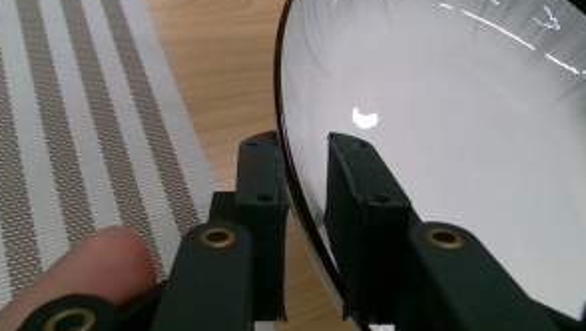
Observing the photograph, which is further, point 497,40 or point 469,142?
point 497,40

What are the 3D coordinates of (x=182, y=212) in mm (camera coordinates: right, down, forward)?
(-52, 22, 201)

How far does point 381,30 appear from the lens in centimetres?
17.7

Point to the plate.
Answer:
(481, 126)

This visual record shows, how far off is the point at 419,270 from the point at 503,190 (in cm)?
12.4

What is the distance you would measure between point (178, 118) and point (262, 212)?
0.164 metres

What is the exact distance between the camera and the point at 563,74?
194mm

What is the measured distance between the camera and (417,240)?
0.071 meters

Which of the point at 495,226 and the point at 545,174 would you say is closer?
the point at 495,226

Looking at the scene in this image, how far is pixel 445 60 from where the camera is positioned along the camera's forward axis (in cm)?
18.8

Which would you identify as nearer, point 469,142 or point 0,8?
point 469,142

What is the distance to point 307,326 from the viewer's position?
20.0 cm

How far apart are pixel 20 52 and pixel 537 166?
24.6 centimetres

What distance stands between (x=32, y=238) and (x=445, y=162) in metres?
0.165

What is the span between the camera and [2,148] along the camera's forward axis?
181 mm

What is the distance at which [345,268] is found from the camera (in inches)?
3.28

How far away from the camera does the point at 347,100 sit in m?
0.155

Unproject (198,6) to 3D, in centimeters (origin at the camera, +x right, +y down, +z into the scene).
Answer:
(-6.3, -10.5, 27.9)
